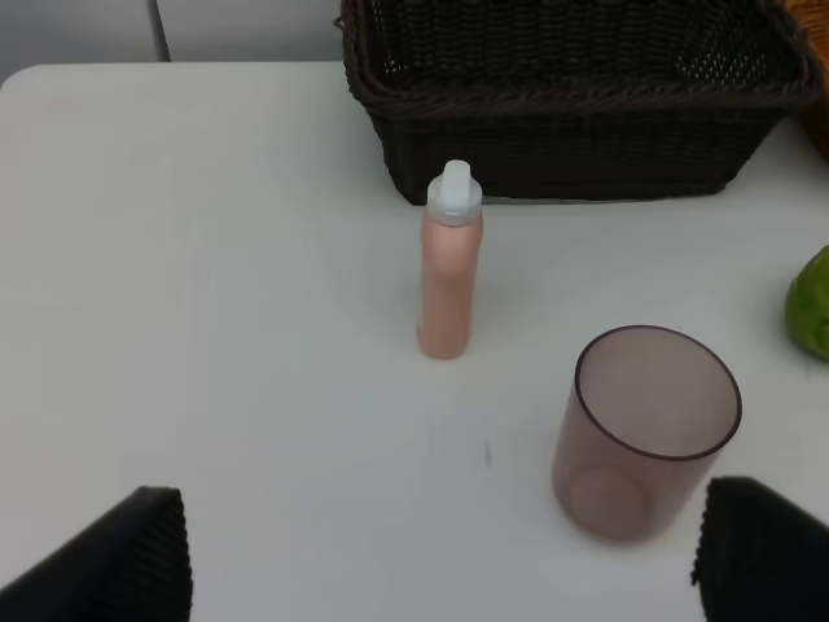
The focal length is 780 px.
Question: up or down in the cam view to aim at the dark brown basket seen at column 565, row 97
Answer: It has to go up to point at the dark brown basket seen at column 565, row 97.

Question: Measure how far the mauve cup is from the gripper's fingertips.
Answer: I'd put it at 291 millimeters.

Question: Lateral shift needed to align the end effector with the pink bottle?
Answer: 15 millimeters right to line up with the pink bottle.

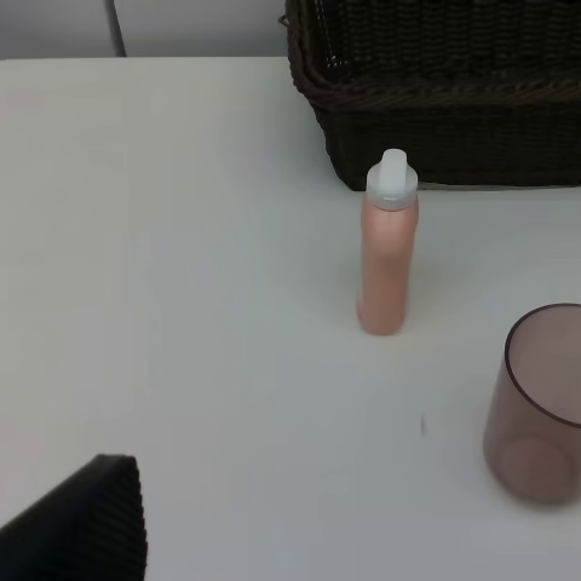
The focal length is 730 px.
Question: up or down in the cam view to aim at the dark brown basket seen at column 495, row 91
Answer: It has to go up to point at the dark brown basket seen at column 495, row 91.

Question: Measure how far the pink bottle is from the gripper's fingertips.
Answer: I'd put it at 285 millimeters.

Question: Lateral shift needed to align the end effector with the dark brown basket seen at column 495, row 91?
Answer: 84 millimeters right to line up with the dark brown basket seen at column 495, row 91.

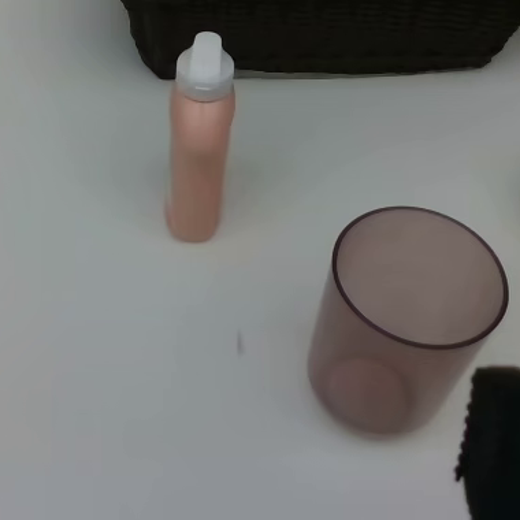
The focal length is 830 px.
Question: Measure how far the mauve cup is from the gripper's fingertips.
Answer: I'd put it at 291 millimeters.

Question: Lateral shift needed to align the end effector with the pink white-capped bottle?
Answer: 15 millimeters right to line up with the pink white-capped bottle.

